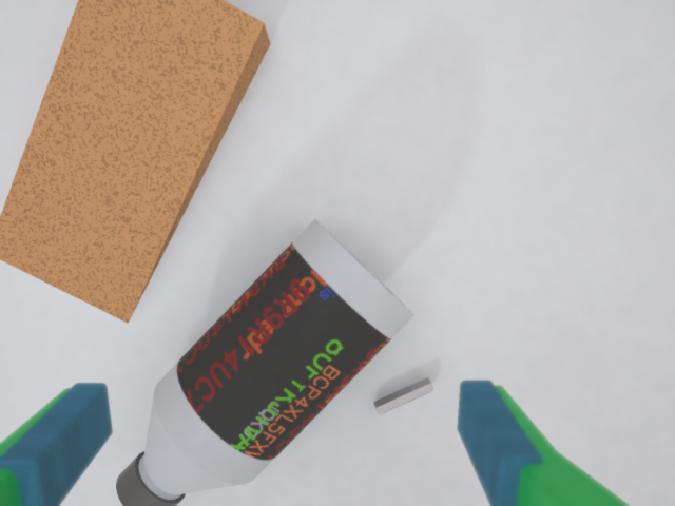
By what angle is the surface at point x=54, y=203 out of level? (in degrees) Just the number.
10
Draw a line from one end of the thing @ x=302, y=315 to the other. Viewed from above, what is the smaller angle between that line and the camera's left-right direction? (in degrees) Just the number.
46
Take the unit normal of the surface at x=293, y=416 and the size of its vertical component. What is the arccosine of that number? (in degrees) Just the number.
38
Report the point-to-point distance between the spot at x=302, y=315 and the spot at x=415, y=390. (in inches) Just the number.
3.8
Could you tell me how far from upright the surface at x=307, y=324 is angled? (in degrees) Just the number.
81
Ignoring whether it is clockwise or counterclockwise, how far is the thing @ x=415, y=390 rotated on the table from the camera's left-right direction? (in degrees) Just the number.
24
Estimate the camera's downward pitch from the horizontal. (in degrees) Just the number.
85
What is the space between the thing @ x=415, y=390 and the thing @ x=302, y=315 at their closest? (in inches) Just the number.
1.3
